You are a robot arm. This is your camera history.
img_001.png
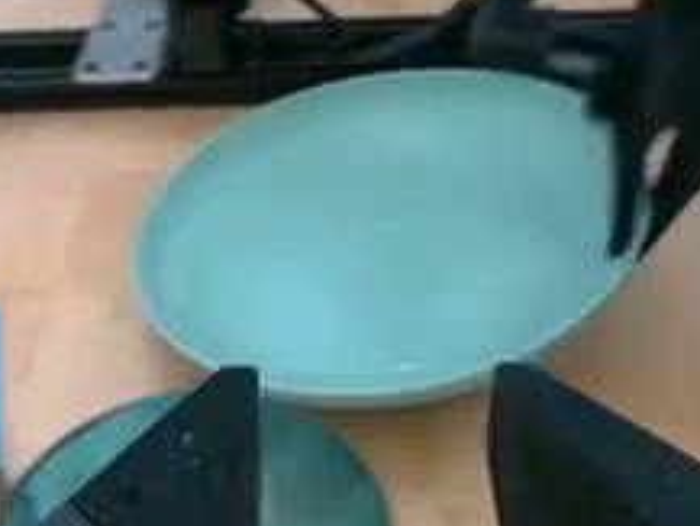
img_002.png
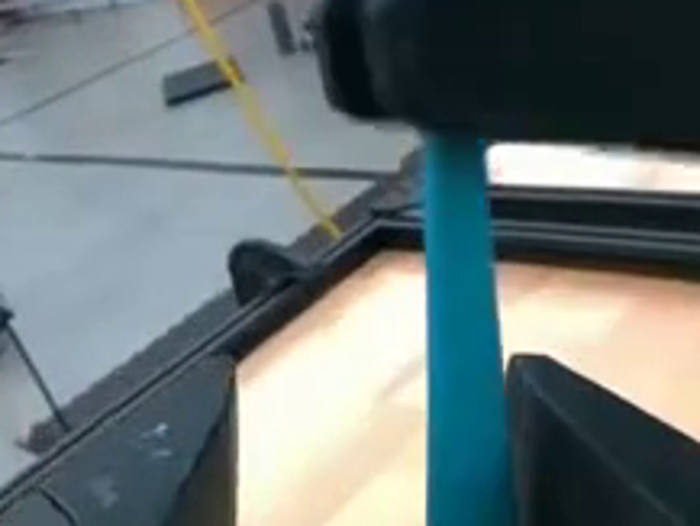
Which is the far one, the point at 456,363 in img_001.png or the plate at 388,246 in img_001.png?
the plate at 388,246 in img_001.png
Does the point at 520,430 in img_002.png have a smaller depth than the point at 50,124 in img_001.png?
yes
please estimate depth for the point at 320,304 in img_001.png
approx. 51 centimeters
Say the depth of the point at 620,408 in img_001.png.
approx. 46 centimeters
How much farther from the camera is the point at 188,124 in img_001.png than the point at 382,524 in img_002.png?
15 centimeters
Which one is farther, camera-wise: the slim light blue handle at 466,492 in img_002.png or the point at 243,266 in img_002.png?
the point at 243,266 in img_002.png
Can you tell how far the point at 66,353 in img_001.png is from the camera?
approx. 49 centimeters
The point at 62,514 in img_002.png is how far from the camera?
approx. 7 centimeters
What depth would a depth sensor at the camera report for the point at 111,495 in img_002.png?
approx. 7 centimeters
